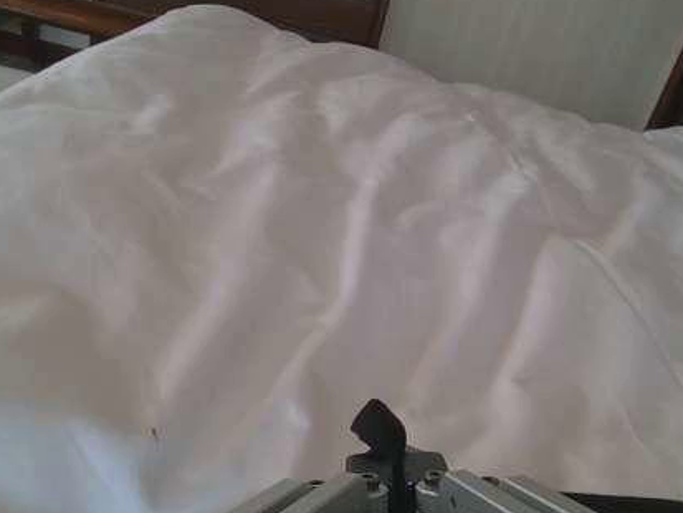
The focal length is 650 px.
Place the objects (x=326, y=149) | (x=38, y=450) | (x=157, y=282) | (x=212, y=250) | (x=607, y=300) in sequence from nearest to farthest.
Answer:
1. (x=38, y=450)
2. (x=157, y=282)
3. (x=212, y=250)
4. (x=607, y=300)
5. (x=326, y=149)

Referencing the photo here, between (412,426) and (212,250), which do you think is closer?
(412,426)

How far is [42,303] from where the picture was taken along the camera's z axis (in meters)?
0.264

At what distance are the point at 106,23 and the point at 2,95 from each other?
3.061 ft

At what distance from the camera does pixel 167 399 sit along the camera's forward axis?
9.89 inches

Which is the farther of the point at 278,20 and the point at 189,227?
the point at 278,20

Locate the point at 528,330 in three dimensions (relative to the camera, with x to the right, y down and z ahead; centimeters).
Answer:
(11.3, 4.5, 38.8)

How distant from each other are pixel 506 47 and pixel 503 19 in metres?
0.133

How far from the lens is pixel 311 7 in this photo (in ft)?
8.941

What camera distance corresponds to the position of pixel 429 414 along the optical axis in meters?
0.291

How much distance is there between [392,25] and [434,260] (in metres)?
3.020

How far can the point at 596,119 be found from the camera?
11.419 ft

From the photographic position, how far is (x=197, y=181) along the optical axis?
44.0 cm

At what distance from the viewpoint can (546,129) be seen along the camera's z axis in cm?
102.5

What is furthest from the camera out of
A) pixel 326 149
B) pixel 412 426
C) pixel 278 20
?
pixel 278 20

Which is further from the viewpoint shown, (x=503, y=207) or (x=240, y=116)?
(x=240, y=116)

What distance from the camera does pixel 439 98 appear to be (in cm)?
101.6

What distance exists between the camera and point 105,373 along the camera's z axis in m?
0.248

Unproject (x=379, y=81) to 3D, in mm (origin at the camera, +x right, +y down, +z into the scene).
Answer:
(57, -258, 997)

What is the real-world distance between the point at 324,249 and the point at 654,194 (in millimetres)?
590

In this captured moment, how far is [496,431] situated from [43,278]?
20.9 centimetres

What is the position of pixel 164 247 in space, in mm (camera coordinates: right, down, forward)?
(-93, -4, 347)

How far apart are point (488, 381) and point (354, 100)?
1.971 feet
